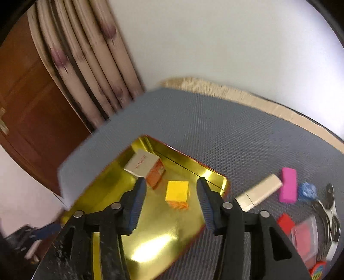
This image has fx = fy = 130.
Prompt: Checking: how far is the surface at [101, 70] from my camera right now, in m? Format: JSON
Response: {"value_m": 0.56}

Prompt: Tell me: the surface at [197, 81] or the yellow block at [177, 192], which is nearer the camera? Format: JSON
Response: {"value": "yellow block at [177, 192]"}

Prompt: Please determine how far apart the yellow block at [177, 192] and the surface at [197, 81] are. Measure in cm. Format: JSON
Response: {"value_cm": 42}

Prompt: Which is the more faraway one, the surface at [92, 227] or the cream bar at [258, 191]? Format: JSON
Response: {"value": "cream bar at [258, 191]"}

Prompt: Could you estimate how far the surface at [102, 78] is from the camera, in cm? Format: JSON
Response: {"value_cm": 59}

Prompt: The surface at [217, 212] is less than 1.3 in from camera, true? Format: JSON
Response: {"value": false}

